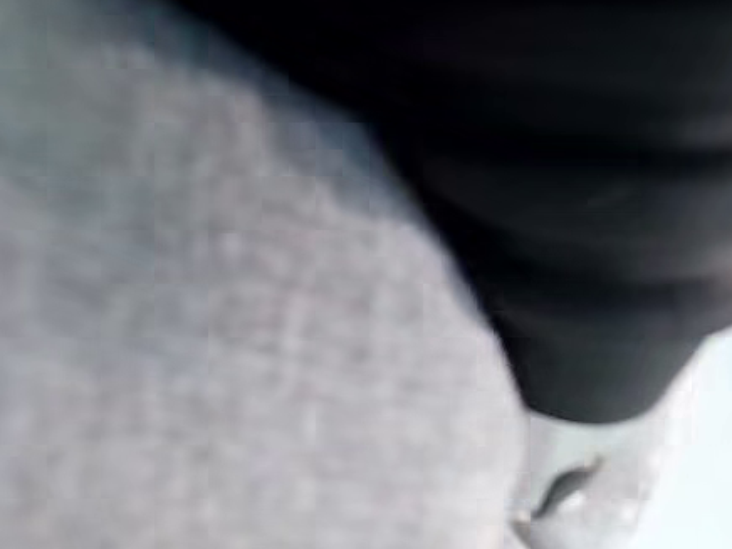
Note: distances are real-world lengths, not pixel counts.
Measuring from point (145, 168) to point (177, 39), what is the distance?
0.014 metres

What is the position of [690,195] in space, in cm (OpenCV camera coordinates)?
(3.0, -0.7, 5.0)

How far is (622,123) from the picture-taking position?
0.159 feet

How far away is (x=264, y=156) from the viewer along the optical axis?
0.168 ft

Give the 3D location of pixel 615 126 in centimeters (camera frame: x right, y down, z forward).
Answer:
(2.2, -1.3, 4.9)

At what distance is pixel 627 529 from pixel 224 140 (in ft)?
0.337

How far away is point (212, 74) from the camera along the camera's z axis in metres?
0.053

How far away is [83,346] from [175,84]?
0.090ft

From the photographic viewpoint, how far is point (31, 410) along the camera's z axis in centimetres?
4.3

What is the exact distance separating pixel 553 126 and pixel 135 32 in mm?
41

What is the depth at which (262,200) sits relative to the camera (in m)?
0.051

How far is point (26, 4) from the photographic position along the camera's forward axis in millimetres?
47

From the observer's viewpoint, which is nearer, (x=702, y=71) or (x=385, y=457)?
(x=702, y=71)

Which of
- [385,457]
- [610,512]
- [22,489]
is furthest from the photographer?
[610,512]

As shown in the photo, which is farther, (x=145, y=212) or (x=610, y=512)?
(x=610, y=512)

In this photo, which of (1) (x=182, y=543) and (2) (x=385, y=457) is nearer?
(1) (x=182, y=543)

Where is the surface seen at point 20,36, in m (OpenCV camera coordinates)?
(-0.032, -0.022, 0.047)

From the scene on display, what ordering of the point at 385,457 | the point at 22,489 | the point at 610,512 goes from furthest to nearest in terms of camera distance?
the point at 610,512 > the point at 385,457 > the point at 22,489

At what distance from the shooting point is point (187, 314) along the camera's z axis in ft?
0.160

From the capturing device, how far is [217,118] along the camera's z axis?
5.2 cm

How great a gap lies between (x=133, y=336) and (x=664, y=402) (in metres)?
0.078

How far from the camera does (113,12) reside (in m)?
0.050

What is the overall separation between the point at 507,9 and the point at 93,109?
0.039 meters
